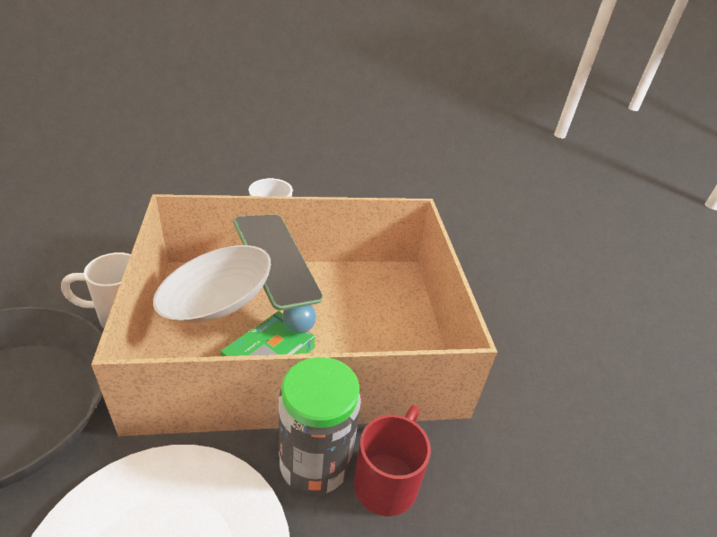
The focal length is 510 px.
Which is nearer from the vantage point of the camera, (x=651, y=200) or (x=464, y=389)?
(x=464, y=389)

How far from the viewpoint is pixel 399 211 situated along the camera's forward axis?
0.763 metres

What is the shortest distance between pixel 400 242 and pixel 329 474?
1.325 feet

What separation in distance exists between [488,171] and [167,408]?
32.65 inches

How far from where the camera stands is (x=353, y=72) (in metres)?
1.508

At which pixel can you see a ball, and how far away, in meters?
[299,319], 0.622 meters

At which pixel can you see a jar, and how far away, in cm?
(317, 425), 43.7 cm

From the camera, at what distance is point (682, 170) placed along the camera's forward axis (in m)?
1.196

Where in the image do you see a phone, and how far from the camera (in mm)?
(286, 261), 653 mm

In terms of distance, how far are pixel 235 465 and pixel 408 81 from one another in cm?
125.6

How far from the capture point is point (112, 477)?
0.503 metres

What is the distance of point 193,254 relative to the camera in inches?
30.28

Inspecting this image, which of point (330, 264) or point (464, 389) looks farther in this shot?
point (330, 264)

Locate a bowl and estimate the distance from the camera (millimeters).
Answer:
[212,285], 628 millimeters

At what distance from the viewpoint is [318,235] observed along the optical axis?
774 millimetres

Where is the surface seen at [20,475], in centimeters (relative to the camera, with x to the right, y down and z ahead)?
(-32.2, 19.8, 48.4)

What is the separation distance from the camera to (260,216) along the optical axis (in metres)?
0.685

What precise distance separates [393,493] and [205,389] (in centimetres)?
21.2

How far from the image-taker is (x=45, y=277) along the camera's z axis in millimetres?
728

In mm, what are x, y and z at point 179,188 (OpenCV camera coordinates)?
(-331, -148, 940)

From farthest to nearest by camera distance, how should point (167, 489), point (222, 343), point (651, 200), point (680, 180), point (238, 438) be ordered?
1. point (680, 180)
2. point (651, 200)
3. point (222, 343)
4. point (238, 438)
5. point (167, 489)
